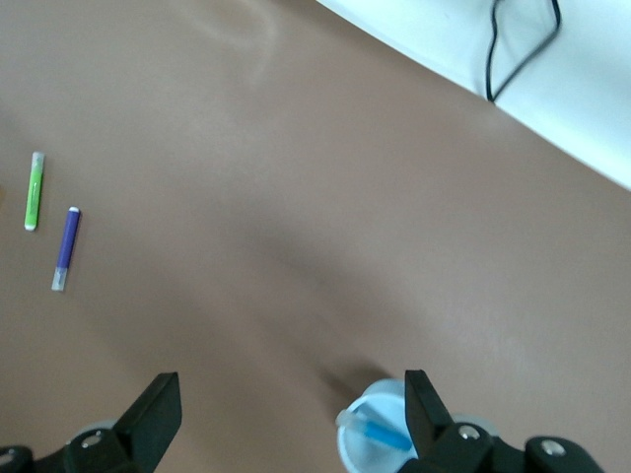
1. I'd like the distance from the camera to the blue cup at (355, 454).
394 millimetres or so.
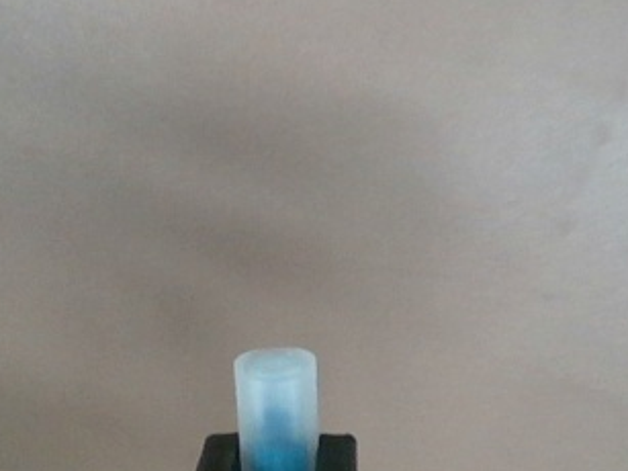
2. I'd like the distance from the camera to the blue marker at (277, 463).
147 millimetres or so.
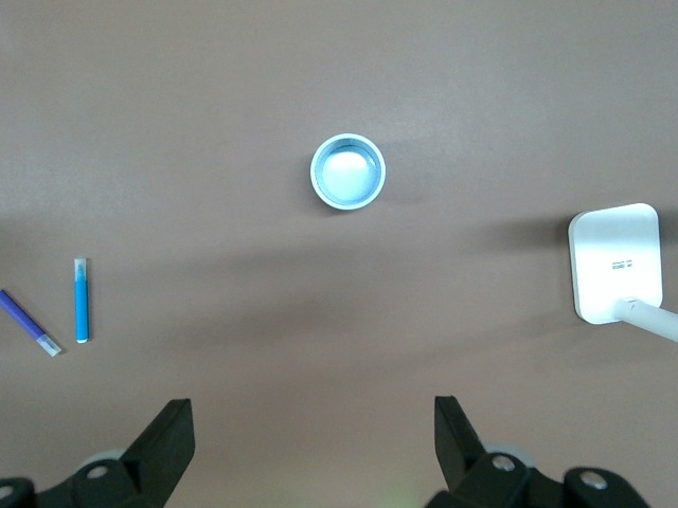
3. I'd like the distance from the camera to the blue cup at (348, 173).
570 millimetres or so.
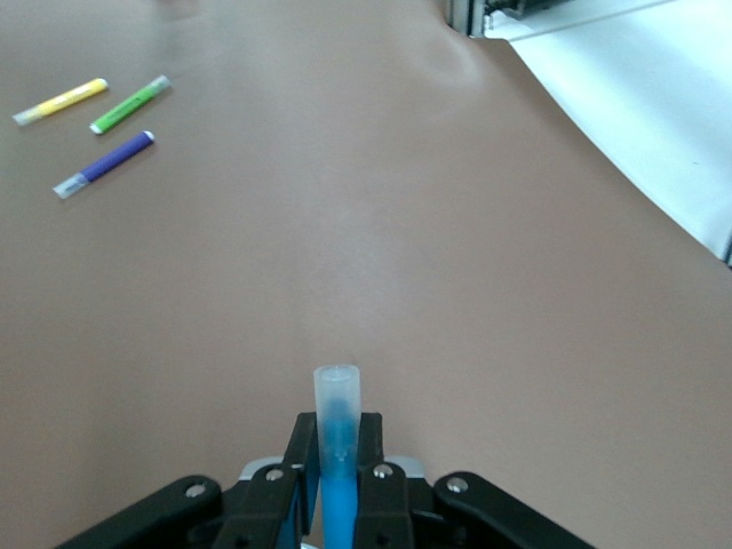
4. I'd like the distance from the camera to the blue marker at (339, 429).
144 millimetres or so.
